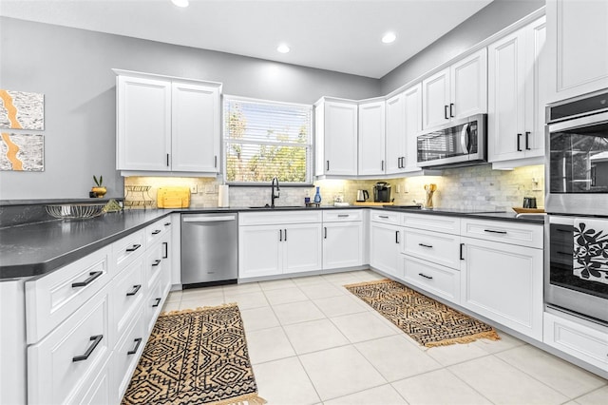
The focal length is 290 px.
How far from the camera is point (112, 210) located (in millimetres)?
3027

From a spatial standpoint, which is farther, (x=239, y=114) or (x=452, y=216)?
(x=239, y=114)

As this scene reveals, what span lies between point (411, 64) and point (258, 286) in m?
3.79

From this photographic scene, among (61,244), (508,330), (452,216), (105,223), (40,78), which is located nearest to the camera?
(61,244)

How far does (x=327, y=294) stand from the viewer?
10.4 ft

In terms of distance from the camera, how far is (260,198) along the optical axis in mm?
4230

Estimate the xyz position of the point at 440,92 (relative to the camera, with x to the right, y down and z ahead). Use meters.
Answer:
(1.55, -1.25, 3.30)

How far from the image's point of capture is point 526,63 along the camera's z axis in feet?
7.94

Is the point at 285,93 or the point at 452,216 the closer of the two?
the point at 452,216

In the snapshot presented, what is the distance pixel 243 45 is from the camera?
12.7ft

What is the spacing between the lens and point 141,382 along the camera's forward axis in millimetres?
1686

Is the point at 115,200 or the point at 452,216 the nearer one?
the point at 452,216

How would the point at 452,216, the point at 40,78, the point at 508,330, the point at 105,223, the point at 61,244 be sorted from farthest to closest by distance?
the point at 40,78, the point at 452,216, the point at 508,330, the point at 105,223, the point at 61,244

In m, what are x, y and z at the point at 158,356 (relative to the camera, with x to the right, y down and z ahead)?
(-0.98, 1.03, 1.96)

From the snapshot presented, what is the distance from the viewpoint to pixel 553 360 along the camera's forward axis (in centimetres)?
190

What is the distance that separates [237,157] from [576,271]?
3716 millimetres

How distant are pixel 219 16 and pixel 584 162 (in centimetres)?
357

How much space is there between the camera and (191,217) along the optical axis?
3.33 meters

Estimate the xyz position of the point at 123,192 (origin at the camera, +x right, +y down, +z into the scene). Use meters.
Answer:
(-2.27, -0.13, 3.65)

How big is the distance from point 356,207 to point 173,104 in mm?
2687

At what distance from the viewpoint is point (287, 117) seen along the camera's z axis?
445 centimetres

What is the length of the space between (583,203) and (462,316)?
4.42ft

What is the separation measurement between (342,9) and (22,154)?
3927 mm
